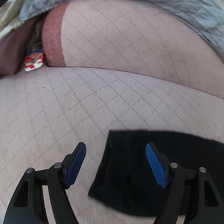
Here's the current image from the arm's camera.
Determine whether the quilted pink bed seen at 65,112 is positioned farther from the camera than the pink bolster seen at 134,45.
No

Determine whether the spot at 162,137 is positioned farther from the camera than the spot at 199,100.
No

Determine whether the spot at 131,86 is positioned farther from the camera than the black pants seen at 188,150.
Yes

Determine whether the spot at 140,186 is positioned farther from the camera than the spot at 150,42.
No

